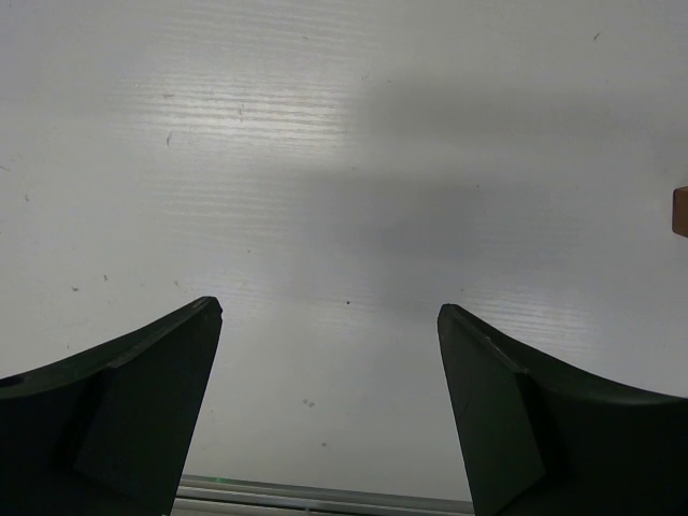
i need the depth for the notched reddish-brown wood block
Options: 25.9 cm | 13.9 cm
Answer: 25.9 cm
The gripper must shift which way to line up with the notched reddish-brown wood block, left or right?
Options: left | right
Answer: right
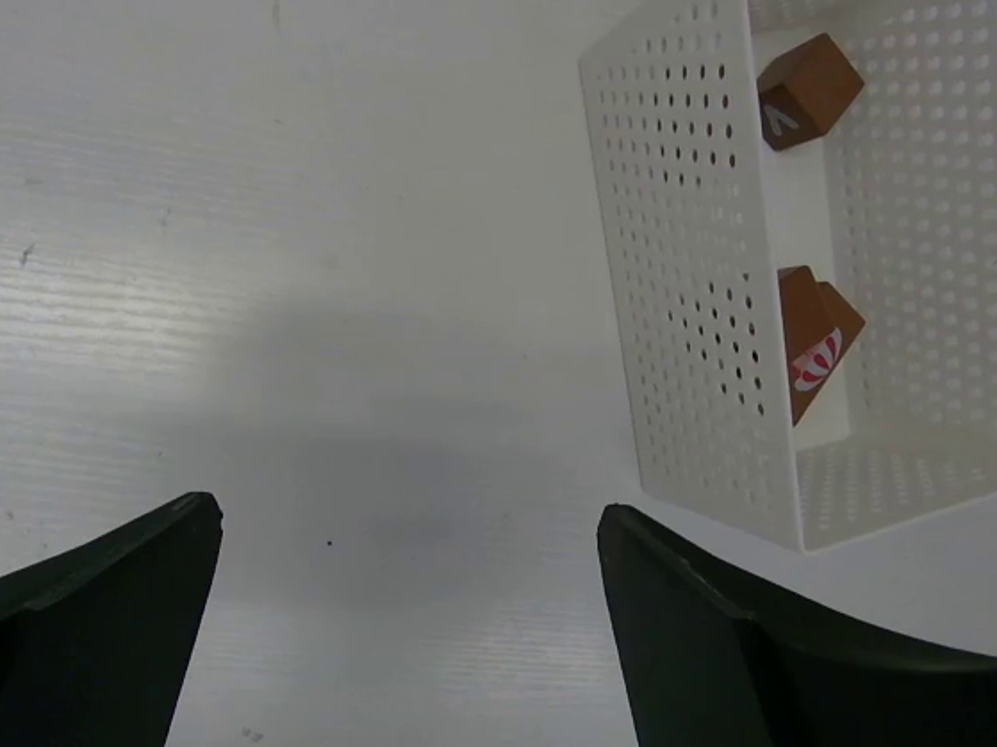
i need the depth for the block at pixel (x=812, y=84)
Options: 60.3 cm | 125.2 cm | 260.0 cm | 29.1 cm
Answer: 29.1 cm
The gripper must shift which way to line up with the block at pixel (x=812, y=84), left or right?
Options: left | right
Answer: right
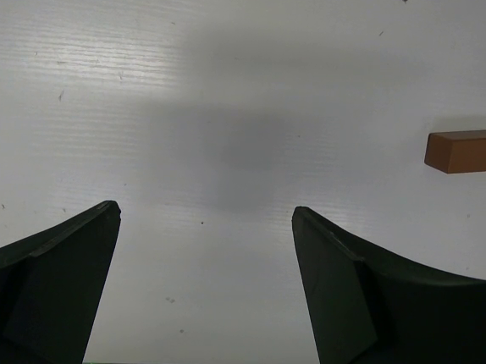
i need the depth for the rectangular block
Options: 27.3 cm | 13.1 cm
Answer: 27.3 cm
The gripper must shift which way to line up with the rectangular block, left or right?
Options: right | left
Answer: right
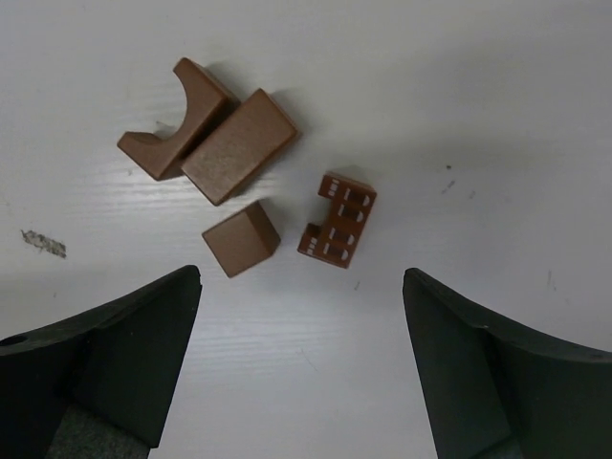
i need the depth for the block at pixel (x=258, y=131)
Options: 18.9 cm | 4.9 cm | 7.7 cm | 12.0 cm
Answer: 18.9 cm
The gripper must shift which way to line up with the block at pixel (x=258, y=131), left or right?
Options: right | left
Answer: left
